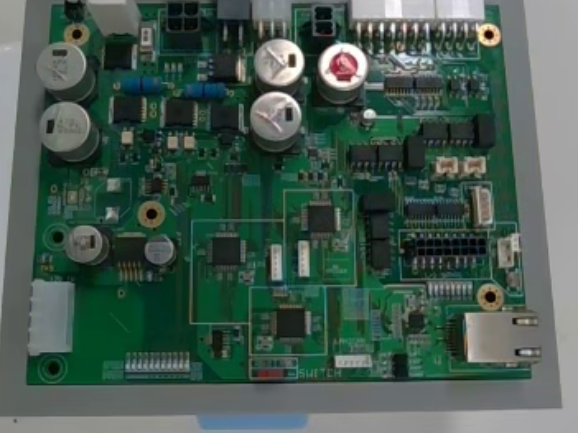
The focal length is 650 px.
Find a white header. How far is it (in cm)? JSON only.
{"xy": [51, 315], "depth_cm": 21.1}
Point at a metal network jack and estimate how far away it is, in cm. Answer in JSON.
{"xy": [499, 338], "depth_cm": 20.5}
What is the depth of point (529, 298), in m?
0.218
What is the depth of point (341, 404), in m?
0.211
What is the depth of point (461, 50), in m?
0.240
